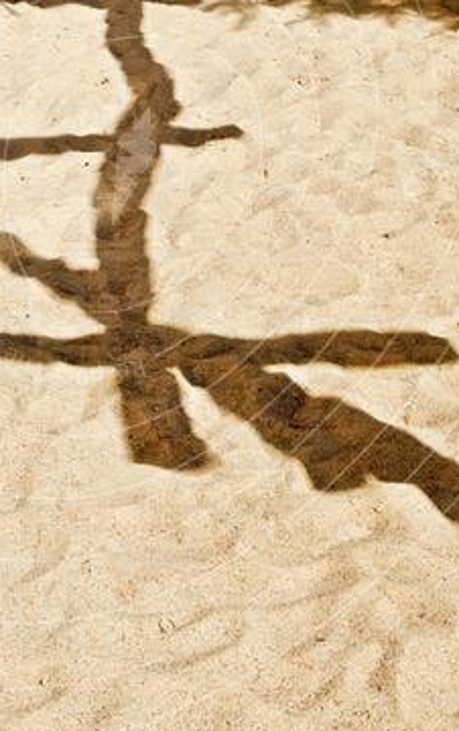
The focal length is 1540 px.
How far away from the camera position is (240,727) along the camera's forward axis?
330cm

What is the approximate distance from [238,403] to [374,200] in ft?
5.01

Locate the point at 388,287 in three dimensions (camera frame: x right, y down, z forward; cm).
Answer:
(53, -26, 516)

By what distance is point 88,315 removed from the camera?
5034 mm

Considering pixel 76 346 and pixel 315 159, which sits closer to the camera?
pixel 76 346

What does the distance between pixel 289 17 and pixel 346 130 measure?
55.3 inches

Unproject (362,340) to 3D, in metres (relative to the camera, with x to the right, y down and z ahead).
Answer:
(0.41, -0.08, 4.84)

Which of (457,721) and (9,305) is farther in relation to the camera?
(9,305)

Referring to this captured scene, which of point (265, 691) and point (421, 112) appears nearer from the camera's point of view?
point (265, 691)

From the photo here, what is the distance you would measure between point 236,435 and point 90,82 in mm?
2868

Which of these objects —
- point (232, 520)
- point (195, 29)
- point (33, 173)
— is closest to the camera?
point (232, 520)

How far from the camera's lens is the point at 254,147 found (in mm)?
6213

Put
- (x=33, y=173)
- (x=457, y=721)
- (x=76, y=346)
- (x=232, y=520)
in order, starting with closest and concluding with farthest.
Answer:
1. (x=457, y=721)
2. (x=232, y=520)
3. (x=76, y=346)
4. (x=33, y=173)

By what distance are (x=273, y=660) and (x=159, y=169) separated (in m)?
2.94

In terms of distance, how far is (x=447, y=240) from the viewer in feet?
18.0

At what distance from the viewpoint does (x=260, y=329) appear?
492cm

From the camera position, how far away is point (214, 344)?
484 cm

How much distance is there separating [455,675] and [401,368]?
4.65 feet

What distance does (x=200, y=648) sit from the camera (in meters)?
3.54

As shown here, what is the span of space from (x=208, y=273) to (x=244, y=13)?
8.86 feet

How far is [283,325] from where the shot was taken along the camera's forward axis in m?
4.93

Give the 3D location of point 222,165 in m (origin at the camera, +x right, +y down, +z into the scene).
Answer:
(-0.03, -0.79, 6.06)

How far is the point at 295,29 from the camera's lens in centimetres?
739
